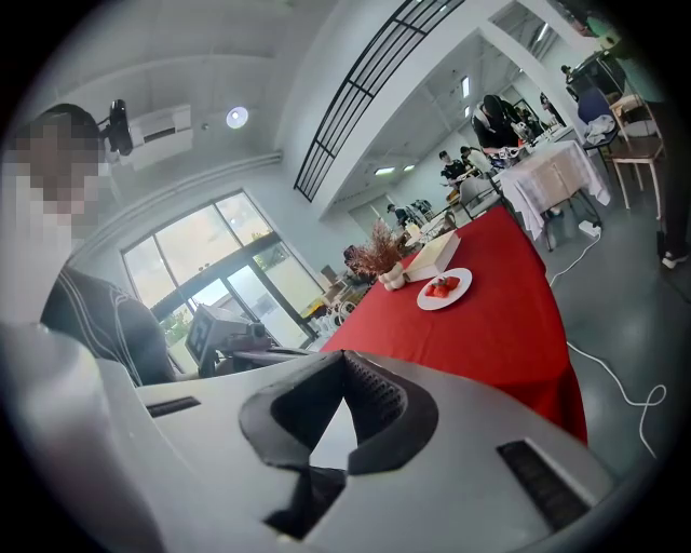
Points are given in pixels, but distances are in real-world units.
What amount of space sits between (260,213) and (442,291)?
444.6 cm

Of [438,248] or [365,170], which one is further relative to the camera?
[365,170]

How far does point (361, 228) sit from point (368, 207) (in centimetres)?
108.4

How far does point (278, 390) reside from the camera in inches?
2.37

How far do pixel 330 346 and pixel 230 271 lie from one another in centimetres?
348.9

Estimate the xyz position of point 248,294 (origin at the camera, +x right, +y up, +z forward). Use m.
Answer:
(-2.079, -0.458, 3.165)

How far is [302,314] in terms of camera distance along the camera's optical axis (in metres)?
3.53

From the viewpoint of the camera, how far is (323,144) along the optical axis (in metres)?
3.13

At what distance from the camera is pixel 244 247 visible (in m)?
3.36

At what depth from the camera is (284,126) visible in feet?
10.59

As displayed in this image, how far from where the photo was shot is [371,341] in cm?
42.8

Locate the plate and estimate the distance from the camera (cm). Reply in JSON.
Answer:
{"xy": [443, 288], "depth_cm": 34.4}

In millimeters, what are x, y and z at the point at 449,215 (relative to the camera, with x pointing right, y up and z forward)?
(2021, 1124, 2785)

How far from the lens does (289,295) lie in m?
3.56

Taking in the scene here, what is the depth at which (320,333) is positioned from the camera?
324.6 centimetres

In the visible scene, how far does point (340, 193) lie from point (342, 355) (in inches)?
200.47

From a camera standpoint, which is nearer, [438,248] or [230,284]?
[438,248]

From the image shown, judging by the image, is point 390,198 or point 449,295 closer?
point 449,295
